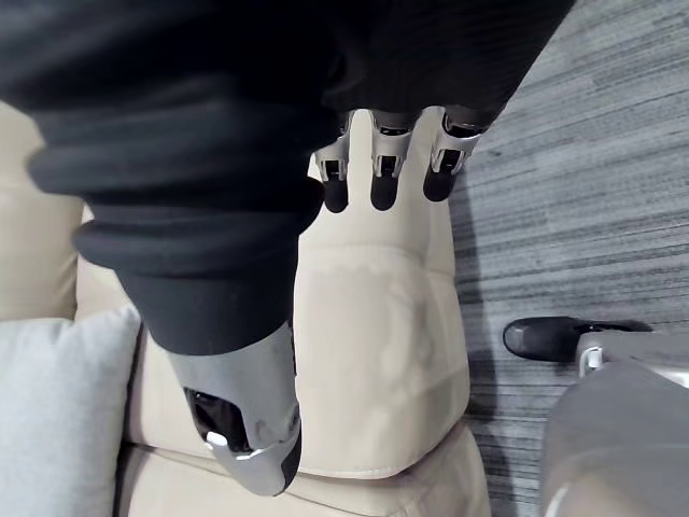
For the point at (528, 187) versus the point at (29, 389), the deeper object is the point at (528, 187).
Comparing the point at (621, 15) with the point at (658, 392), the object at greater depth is the point at (621, 15).
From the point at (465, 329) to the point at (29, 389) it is 660 mm.
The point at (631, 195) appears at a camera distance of 523 mm.
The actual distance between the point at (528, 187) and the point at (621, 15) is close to 357 mm.
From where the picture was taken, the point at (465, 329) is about 619 mm away.
